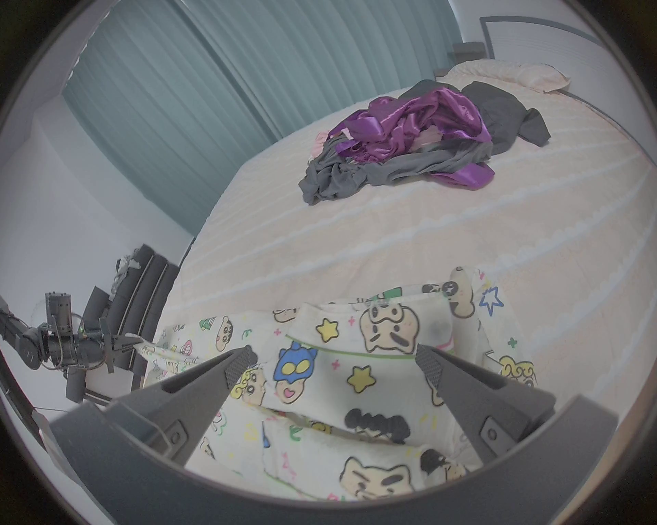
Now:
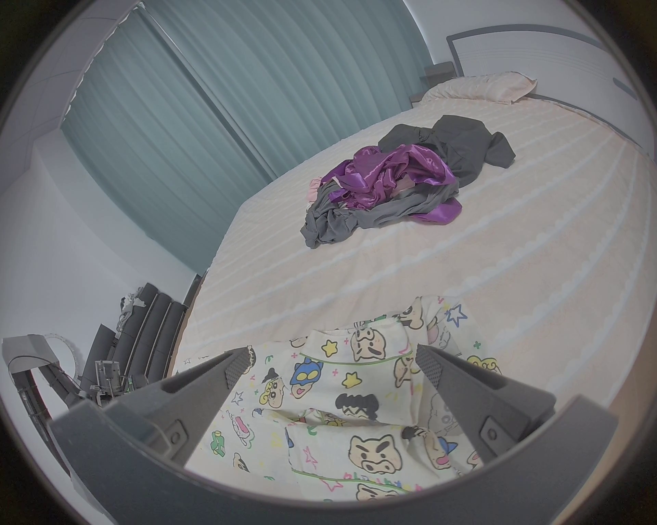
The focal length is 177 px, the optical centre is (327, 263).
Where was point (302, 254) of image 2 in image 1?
[298, 210]
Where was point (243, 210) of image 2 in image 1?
[243, 170]
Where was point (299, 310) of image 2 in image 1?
[287, 275]
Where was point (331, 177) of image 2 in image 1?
[340, 130]
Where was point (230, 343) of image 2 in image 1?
[209, 308]
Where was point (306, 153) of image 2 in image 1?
[316, 115]
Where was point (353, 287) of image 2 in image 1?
[355, 251]
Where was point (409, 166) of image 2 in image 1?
[437, 112]
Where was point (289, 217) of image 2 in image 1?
[290, 173]
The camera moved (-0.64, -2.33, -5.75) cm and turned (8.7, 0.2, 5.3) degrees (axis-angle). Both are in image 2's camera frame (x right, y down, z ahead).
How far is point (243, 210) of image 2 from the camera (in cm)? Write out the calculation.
Same point in image 1: (243, 170)
Lens distortion: too large to triangulate
Depth by eye ≈ 107.6 cm
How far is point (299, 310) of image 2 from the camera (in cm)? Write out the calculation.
Same point in image 1: (287, 275)
Lens distortion: small
Without the rotation = (287, 275) rotated by (-8.7, -0.2, -5.3) degrees = (288, 306)
Shift in x = 288 - 299 = -11 px
Pixels from centre = 288 - 327 = -39 px
Depth = (focal length * move right - pixels from centre * move ahead) / shift = (177 * (-0.64) - (-39) * (-5.75)) / (-11) = (-113.28 - 224.25) / (-11) = -337.53 / (-11) = 30.7 cm
